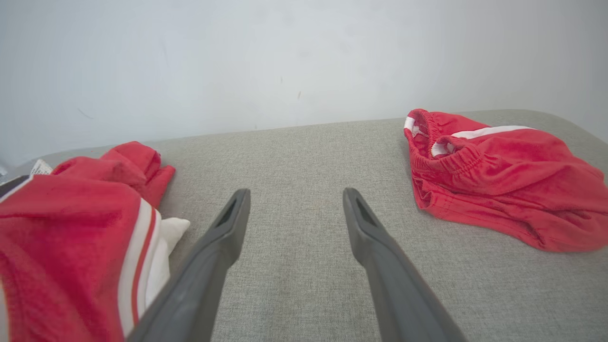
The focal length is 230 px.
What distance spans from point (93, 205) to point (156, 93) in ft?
1.512

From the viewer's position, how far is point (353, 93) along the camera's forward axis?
47.4 cm

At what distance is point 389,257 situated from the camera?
0.075 meters

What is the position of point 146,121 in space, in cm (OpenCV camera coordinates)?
(-37.8, -11.5, 55.5)

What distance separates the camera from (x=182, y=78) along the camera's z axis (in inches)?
19.04

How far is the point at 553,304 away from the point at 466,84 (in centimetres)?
42.5

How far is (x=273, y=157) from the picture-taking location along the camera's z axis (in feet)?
0.969

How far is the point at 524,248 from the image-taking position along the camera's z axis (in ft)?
0.547

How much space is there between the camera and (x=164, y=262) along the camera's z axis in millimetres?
158

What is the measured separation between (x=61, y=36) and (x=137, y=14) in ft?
0.630

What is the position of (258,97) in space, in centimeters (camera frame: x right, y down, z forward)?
(-9.4, -15.4, 49.6)

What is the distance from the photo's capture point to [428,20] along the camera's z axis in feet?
1.266

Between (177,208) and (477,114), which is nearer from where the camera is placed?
(177,208)

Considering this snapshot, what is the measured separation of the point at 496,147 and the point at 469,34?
11.82 inches

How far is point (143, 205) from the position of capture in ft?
0.520

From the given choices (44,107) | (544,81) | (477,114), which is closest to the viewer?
(477,114)

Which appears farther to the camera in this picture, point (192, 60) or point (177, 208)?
point (192, 60)

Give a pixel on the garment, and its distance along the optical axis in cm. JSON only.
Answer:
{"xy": [71, 219], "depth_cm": 12.9}
